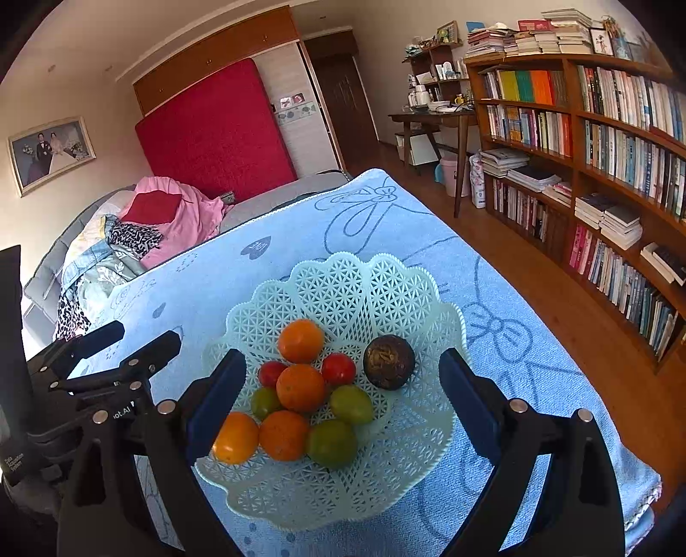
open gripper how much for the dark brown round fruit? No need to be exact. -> 4 cm
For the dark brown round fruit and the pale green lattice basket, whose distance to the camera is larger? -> the pale green lattice basket
